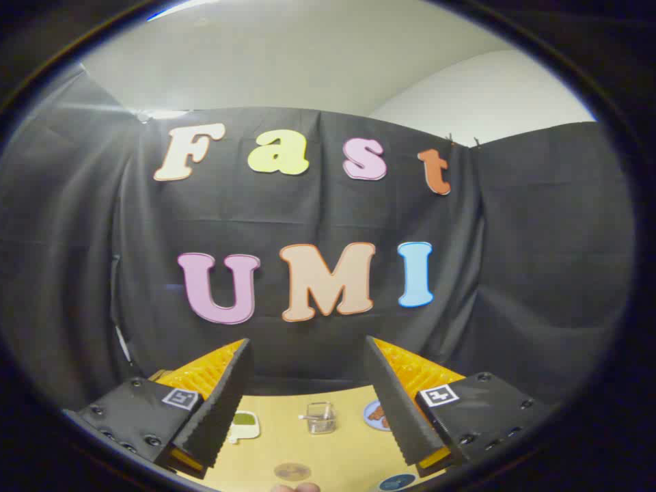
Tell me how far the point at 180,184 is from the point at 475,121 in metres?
2.09

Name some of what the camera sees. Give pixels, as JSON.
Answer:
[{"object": "clear glass cup", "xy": [319, 417]}]

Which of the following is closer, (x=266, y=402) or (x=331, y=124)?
(x=266, y=402)

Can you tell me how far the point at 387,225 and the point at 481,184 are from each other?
0.86 meters

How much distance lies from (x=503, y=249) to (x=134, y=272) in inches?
68.64

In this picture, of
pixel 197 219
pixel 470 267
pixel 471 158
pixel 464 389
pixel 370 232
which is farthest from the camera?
pixel 471 158

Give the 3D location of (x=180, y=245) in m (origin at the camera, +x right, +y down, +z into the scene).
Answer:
(-0.541, -0.007, 0.701)

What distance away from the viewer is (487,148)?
3.661 ft

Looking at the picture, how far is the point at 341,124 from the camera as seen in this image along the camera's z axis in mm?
941

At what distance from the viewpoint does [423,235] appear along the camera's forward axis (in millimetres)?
966

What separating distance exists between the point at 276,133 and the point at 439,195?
2.818 ft

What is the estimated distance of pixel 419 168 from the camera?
3.401ft

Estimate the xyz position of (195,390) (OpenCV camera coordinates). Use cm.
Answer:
(-5.9, 7.5, 6.7)

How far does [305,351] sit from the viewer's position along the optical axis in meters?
0.76

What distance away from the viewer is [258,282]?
2.479ft

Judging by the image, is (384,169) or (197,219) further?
(384,169)

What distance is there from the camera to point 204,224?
2.402 ft

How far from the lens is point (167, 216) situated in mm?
694
